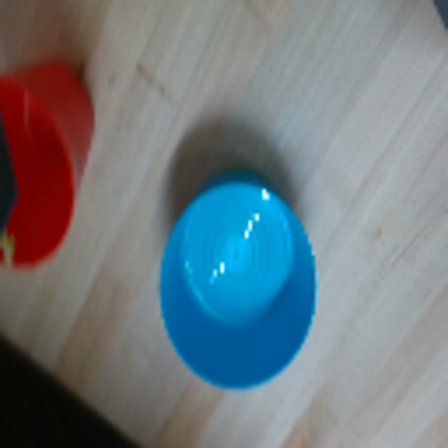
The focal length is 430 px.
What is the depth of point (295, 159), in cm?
34.2
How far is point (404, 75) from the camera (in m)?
0.320
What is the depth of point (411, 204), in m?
0.347
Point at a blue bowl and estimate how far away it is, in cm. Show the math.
Position in the image: (239, 285)
Endpoints: (162, 280), (313, 280)
Size in pixels = 313 - 162 = 151 px
True size: about 11.9 cm
Depth = focal length * true size / size in pixels = 430 * 11.9 / 151 = 33.9 cm
